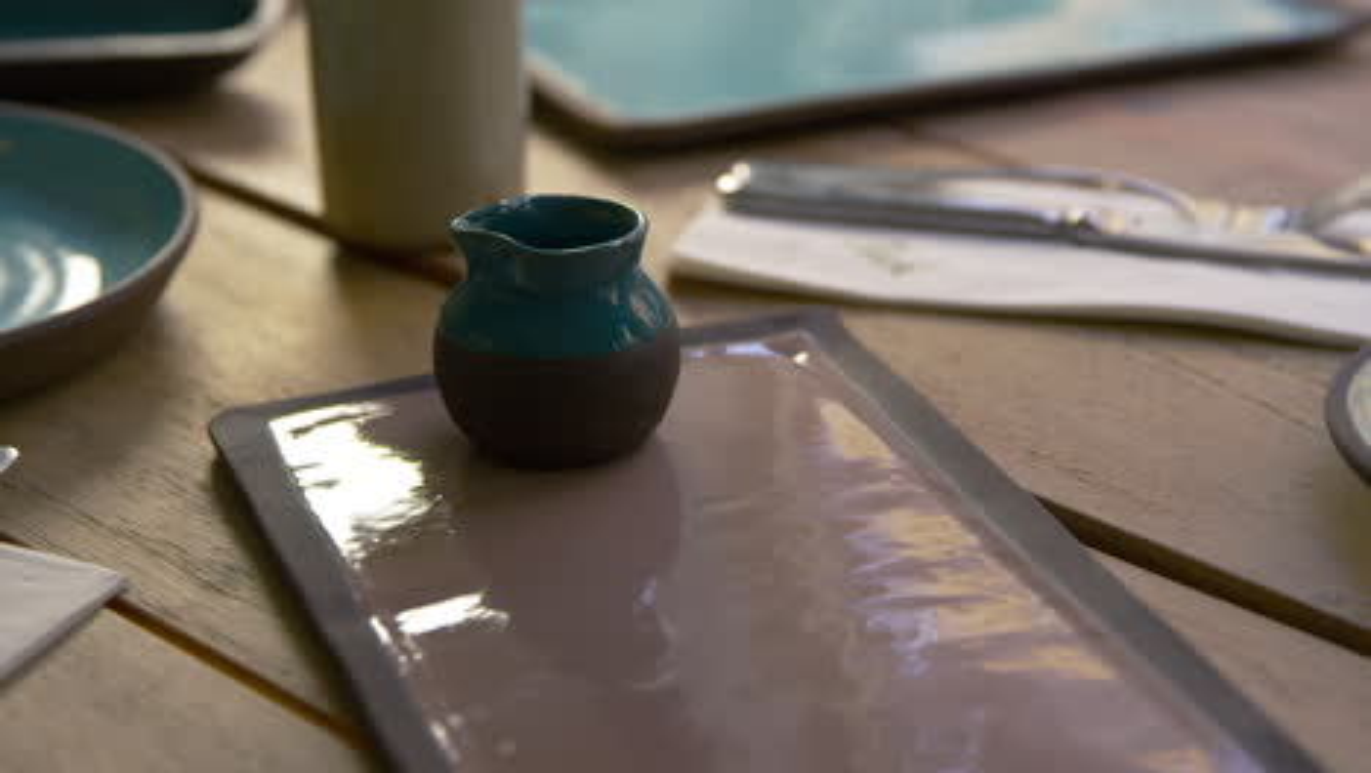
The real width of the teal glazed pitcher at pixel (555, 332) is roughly 6.1 centimeters.
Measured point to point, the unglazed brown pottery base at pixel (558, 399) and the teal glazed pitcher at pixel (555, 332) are 1.7 centimeters apart.
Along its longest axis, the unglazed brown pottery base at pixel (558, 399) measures 5.6 centimeters.
